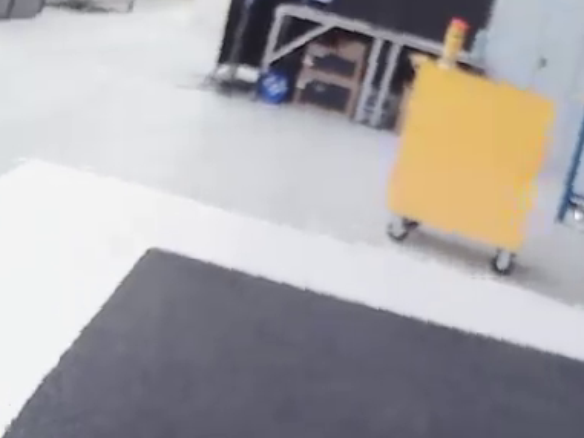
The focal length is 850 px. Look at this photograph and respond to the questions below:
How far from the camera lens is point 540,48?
5016 mm

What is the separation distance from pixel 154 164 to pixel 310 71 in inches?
81.57

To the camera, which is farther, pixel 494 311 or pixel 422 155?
pixel 422 155

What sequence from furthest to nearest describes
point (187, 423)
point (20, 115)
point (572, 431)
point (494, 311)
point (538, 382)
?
point (20, 115)
point (494, 311)
point (538, 382)
point (572, 431)
point (187, 423)

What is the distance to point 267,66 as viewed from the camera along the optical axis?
5274 millimetres

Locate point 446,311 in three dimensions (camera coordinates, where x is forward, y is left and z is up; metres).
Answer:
(0.928, -0.172, -0.102)

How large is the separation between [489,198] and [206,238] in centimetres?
234.6

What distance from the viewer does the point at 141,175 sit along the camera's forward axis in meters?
3.247

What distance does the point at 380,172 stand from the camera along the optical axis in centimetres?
429.5

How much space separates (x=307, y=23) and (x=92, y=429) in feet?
16.081

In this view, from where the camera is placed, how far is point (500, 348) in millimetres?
858

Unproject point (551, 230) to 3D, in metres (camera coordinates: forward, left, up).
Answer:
(4.096, -1.298, -0.047)

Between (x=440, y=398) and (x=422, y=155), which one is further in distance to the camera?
(x=422, y=155)

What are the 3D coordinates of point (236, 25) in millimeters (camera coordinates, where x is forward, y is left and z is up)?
(5308, 358, 1251)

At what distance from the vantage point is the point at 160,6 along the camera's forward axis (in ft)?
23.595

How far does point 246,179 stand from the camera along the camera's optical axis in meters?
3.521

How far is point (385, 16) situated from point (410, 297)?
4.454 metres

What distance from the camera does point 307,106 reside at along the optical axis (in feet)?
17.486

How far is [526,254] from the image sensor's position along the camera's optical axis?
3.536 metres

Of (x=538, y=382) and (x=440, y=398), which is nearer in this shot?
(x=440, y=398)

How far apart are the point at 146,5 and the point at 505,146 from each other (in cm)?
474.6

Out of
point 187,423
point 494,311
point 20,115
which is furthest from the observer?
point 20,115

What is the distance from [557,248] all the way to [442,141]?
0.980 meters
